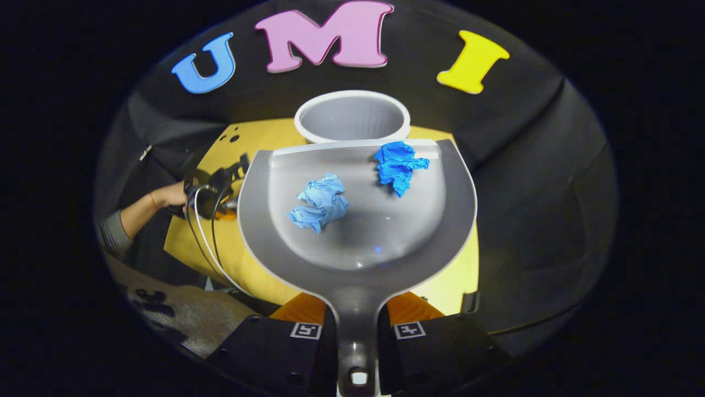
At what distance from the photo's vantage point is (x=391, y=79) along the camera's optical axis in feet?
1.002

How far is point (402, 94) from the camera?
13.67 inches

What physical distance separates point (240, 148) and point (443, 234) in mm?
583

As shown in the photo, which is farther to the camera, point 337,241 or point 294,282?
point 337,241

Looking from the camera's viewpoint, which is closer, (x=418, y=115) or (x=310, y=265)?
(x=310, y=265)

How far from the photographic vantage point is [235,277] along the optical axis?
30.1cm

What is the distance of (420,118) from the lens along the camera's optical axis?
41.3 cm

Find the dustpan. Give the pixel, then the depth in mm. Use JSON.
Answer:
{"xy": [357, 220], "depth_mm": 153}

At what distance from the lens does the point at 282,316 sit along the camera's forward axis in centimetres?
7.7

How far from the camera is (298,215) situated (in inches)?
6.00

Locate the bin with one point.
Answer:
(353,117)

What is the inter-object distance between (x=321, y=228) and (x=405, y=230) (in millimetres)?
74

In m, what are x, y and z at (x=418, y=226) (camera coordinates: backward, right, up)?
(-0.148, 0.057, -0.024)

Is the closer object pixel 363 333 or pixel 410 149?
pixel 363 333

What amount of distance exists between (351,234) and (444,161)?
0.120 m

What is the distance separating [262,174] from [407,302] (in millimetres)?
177

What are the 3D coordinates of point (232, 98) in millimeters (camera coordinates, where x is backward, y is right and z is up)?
(-390, -419, 405)

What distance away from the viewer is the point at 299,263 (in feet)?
0.445

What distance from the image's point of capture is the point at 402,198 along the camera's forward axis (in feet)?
0.503
